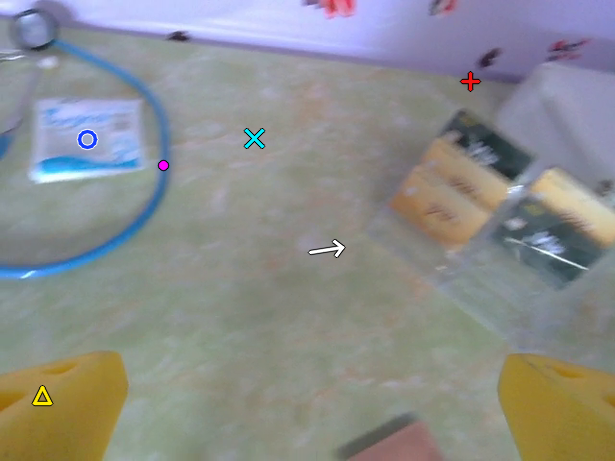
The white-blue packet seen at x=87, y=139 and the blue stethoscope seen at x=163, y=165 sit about 77 mm from each other.
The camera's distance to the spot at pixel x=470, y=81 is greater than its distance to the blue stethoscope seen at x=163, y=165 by 228 mm.
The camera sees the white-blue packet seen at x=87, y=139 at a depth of 372 mm.
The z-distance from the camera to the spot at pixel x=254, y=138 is 435 mm.
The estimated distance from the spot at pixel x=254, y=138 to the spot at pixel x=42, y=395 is 392 mm.
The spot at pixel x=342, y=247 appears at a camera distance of 386 mm.
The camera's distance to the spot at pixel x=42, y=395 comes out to 67 mm.
